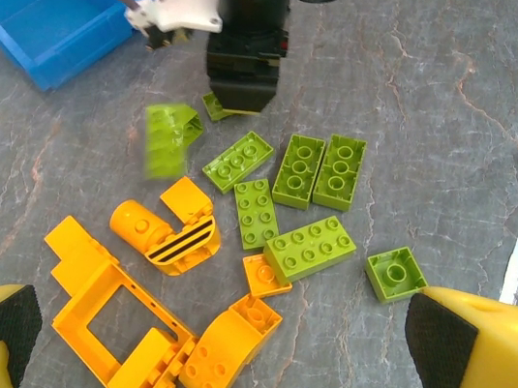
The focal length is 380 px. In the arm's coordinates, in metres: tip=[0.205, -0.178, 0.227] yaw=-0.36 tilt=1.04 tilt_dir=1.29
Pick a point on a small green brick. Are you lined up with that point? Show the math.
Small green brick: pixel (318, 246)
Spot straight below the gripper: (270, 375)
Gap right in the image ≈ 0.044 m
Gap up in the image ≈ 0.085 m
Image right, in the arm's axes = (cos(yaw), sin(yaw)) = (cos(-0.36), sin(-0.36)) = (0.936, -0.352)
Image up, in the arm's axes = (-sin(yaw), cos(yaw)) = (0.352, 0.936)
Move = gap right · image right + gap up · image up = 0.044 · (0.936, -0.352) + 0.085 · (0.352, 0.936) = (0.071, 0.064) m
Target = tip + move = (0.205, -0.178) + (0.071, 0.064) = (0.276, -0.114) m
Distance to move = √(0.071² + 0.064²) = 0.096 m
Lined up (within 0.02 m)? 0.096 ≥ 0.02, so no
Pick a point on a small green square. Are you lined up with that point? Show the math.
Small green square: pixel (393, 272)
Spot straight below the gripper: (270, 375)
Gap right in the image ≈ 0.098 m
Gap up in the image ≈ 0.066 m
Image right, in the arm's axes = (cos(yaw), sin(yaw)) = (cos(-0.36), sin(-0.36)) = (0.936, -0.352)
Image up, in the arm's axes = (-sin(yaw), cos(yaw)) = (0.352, 0.936)
Move = gap right · image right + gap up · image up = 0.098 · (0.936, -0.352) + 0.066 · (0.352, 0.936) = (0.115, 0.027) m
Target = tip + move = (0.205, -0.178) + (0.115, 0.027) = (0.320, -0.151) m
Distance to move = √(0.115² + 0.027²) = 0.118 m
Lined up (within 0.02 m)? 0.118 ≥ 0.02, so no
